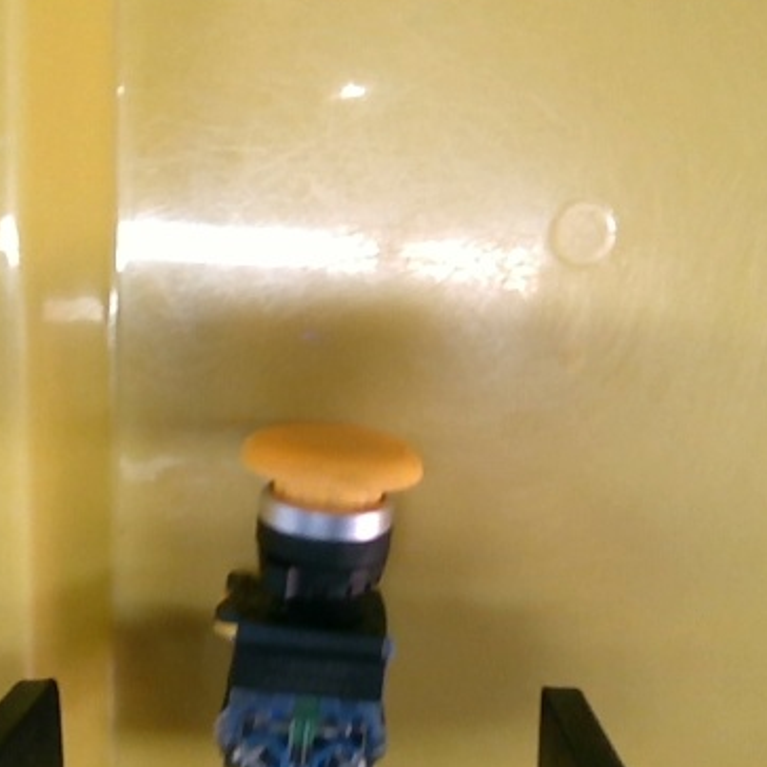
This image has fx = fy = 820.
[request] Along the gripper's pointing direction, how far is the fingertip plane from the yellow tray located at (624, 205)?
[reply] Around 3.7 centimeters to go.
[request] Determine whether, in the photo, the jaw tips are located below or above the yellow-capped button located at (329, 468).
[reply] In the photo, the jaw tips are below the yellow-capped button located at (329, 468).
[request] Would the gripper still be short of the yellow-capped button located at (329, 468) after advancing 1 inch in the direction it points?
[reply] no
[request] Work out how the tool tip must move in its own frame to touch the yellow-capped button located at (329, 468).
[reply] Go 0.4 centimeters to the right, 4.6 centimeters up and 1.3 centimeters forward.
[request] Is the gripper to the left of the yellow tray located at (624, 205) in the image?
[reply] yes
